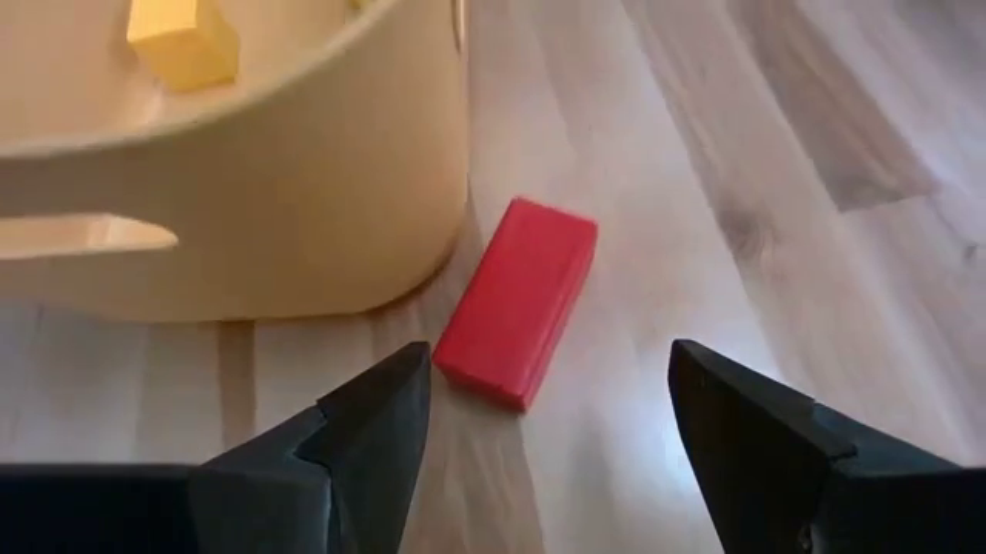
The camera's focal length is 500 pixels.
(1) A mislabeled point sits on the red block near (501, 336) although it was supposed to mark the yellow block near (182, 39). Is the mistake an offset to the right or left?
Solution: Right.
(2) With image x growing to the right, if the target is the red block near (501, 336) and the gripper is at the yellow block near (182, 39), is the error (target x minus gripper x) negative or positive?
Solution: Positive.
